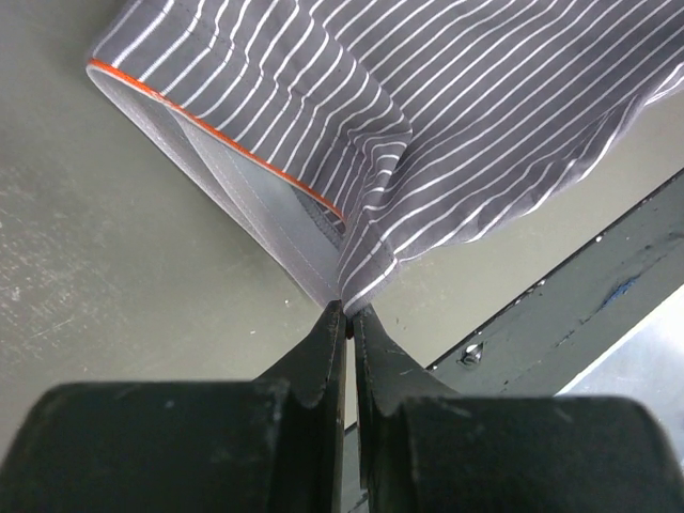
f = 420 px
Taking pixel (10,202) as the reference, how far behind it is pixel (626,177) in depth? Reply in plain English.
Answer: Around 13.9 cm, I think.
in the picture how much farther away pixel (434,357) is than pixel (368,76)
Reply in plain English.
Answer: Around 10.1 cm, I think.
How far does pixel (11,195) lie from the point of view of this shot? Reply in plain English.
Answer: I'd estimate 13.8 cm.
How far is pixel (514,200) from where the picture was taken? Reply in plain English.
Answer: That's 19.1 cm.
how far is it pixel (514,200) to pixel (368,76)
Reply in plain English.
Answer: Somewhere around 8.7 cm.
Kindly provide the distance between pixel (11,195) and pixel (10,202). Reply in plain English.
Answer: Straight line: 0.3 cm.
